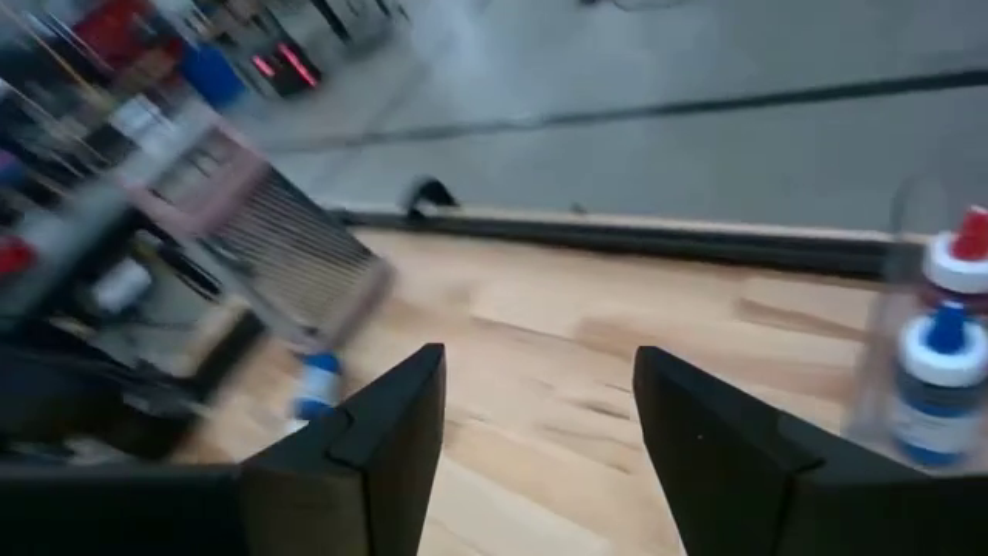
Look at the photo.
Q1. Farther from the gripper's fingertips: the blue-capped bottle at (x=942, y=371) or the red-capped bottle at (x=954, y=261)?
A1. The red-capped bottle.

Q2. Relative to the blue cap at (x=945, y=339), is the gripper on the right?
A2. No.

